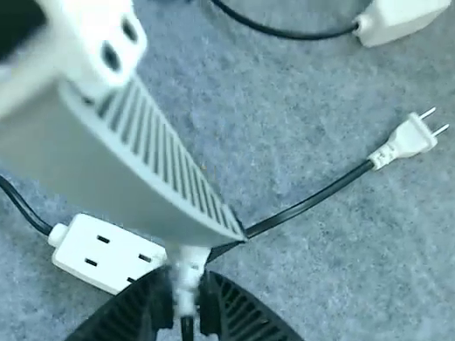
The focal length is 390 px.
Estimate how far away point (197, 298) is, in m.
0.121
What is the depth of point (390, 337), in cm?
20.6
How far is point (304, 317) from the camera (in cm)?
20.5
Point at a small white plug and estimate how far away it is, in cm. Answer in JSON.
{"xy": [413, 138], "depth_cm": 23.2}
